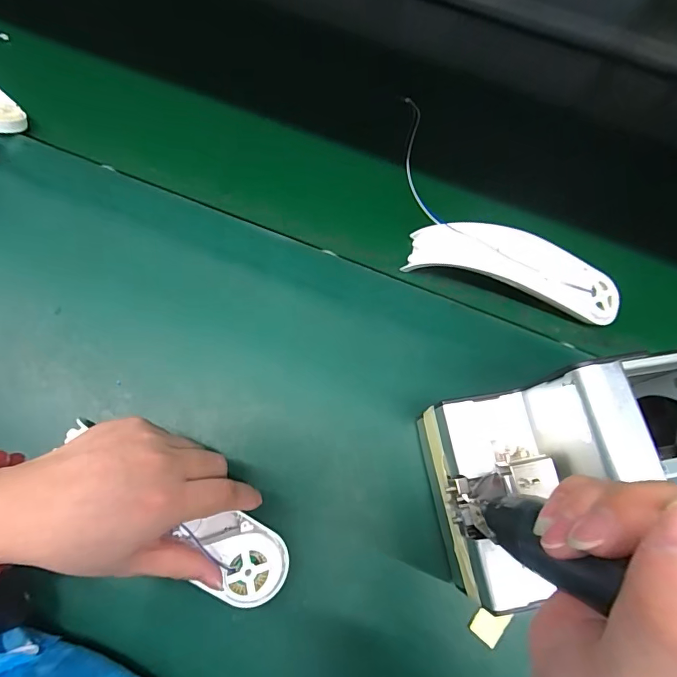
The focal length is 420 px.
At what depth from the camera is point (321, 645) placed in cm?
30.4

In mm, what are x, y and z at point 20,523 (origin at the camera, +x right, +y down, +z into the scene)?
(-174, 101, 228)

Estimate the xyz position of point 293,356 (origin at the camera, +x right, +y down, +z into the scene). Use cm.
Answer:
(-4.0, 1.7, 37.3)

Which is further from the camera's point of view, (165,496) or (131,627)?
(131,627)

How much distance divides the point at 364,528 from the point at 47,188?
434 millimetres

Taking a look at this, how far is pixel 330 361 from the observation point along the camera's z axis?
0.371 m

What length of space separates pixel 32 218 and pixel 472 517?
46.2cm

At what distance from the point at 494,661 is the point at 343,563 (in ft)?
0.407

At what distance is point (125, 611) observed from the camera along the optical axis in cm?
30.1

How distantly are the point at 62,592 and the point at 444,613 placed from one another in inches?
10.88

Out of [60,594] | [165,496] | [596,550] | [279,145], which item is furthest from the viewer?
[279,145]

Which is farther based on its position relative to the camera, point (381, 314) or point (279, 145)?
point (279, 145)

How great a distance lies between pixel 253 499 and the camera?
0.296 metres

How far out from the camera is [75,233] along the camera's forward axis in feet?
1.320

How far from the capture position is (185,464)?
0.868 feet

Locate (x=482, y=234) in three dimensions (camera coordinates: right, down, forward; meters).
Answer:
(0.131, -0.094, 0.377)

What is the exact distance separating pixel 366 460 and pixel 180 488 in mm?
147

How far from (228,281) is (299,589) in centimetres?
26.5

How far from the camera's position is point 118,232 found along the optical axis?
404 millimetres

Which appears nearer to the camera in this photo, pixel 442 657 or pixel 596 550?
pixel 596 550

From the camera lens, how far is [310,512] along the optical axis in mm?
324

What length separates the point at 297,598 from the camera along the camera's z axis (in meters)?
0.309

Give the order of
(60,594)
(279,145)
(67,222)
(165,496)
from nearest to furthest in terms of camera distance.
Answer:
(165,496), (60,594), (67,222), (279,145)
